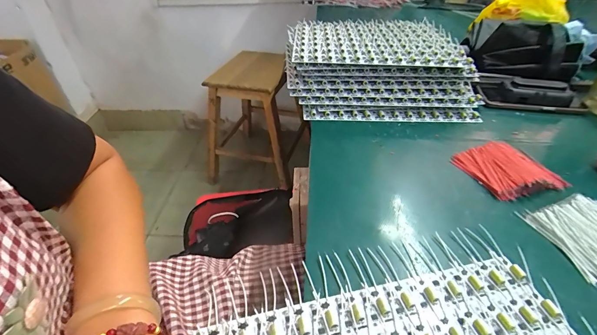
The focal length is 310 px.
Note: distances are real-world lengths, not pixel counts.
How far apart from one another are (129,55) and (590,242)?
5.914 ft

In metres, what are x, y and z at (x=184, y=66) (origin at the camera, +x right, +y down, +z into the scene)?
(-0.581, -0.516, 1.584)

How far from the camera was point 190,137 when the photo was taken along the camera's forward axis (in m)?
1.719

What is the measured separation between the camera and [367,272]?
11.23 inches

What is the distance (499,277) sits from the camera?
0.281m

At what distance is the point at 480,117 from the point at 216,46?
1.298 meters

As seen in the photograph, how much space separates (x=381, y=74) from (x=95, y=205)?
438 mm

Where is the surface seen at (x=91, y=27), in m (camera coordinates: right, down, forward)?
(-0.976, -0.662, 1.471)

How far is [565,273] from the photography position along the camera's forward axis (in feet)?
0.958

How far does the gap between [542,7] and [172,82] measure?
1.539 metres

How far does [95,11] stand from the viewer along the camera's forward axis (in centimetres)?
143.3

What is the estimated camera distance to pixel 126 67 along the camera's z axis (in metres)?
1.588

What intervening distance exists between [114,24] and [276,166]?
1047 millimetres

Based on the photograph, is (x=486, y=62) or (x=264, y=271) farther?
(x=486, y=62)

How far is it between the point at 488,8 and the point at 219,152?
1034 millimetres

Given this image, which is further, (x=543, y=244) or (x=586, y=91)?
(x=586, y=91)

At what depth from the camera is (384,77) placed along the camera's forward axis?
1.683ft

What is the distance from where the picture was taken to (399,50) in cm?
54.0

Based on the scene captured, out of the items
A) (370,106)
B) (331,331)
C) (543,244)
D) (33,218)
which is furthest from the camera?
(370,106)

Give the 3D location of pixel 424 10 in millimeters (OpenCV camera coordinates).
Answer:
(430, -535, 1060)

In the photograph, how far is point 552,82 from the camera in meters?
0.514

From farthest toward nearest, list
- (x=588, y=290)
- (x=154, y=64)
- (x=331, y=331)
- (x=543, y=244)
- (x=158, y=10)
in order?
(x=154, y=64), (x=158, y=10), (x=543, y=244), (x=588, y=290), (x=331, y=331)

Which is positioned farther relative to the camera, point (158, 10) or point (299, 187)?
point (158, 10)
